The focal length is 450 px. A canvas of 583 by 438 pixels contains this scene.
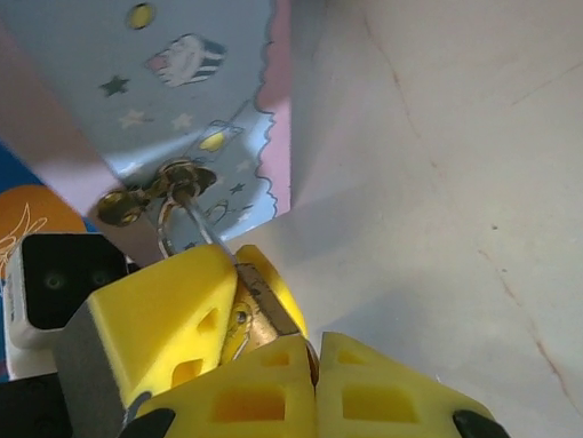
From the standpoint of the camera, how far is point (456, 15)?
8.4cm

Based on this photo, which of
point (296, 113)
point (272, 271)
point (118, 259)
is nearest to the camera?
point (272, 271)

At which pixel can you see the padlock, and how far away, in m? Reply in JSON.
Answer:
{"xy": [255, 311], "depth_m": 0.111}

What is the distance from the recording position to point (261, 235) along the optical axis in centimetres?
31.8

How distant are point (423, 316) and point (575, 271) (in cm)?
6.8

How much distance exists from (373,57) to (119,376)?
0.319 ft

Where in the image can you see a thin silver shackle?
(198, 224)

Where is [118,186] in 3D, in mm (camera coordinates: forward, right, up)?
(128, -49, 9)

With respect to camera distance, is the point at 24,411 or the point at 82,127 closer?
the point at 82,127

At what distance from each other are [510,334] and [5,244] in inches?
31.20

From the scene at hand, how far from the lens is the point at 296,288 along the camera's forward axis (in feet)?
0.942

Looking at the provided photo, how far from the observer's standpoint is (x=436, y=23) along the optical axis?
0.295ft

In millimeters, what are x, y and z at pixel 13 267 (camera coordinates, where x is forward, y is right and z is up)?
(190, -116, -20)

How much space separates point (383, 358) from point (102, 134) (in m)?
0.082

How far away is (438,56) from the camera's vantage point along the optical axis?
0.093 m

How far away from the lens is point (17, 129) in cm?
9.7

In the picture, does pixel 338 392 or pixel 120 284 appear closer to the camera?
pixel 338 392

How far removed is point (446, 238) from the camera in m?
0.117

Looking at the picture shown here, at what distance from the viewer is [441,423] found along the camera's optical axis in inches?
2.43
